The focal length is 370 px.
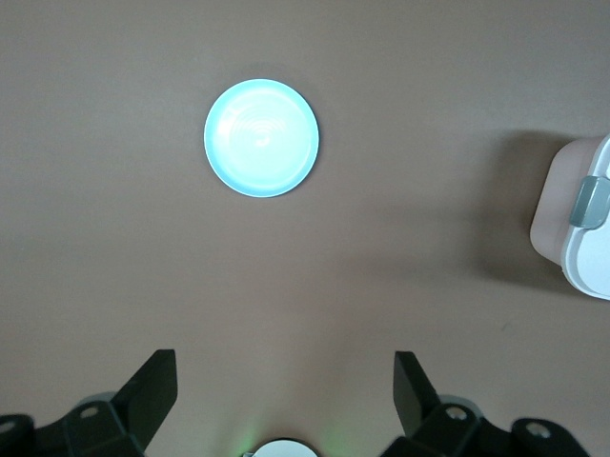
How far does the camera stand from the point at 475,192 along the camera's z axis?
1.996 ft

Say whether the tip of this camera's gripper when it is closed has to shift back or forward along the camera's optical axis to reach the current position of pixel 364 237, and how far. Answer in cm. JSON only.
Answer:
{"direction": "forward", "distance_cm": 46.6}

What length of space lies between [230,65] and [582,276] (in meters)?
0.587

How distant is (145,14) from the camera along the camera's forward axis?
57.1 cm

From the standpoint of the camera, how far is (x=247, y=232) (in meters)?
0.637

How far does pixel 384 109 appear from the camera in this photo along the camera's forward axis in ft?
1.925

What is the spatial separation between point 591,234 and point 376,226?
0.292m

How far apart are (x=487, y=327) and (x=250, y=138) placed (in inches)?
20.79

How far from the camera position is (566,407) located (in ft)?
2.233

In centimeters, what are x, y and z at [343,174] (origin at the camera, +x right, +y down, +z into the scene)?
(5.9, -9.6, 61.1)

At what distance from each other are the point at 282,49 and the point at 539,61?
398 mm

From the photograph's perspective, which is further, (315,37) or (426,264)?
(426,264)

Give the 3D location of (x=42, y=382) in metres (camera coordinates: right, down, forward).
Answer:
(-0.517, 0.292, 0.713)

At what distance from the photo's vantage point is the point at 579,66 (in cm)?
56.3

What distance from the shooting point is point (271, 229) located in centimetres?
63.4

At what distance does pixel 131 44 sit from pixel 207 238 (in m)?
0.333

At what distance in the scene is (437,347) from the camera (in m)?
0.667

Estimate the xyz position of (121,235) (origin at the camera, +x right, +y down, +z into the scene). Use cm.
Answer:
(-32.8, 0.5, 64.6)

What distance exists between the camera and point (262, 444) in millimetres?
723

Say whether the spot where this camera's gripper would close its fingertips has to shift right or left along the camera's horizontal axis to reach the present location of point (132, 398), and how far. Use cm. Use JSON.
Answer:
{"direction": "left", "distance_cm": 4.5}

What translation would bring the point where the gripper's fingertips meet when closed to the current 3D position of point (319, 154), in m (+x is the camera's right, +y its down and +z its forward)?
(0.030, -0.190, 0.441)

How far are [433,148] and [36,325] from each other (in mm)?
783

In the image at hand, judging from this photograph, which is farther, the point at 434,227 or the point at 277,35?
the point at 434,227

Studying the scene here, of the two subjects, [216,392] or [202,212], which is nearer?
[202,212]

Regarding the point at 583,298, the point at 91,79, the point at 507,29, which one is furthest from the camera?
the point at 583,298

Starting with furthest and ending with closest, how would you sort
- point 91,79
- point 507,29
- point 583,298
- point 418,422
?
1. point 583,298
2. point 91,79
3. point 507,29
4. point 418,422

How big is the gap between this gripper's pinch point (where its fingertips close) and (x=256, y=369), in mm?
567
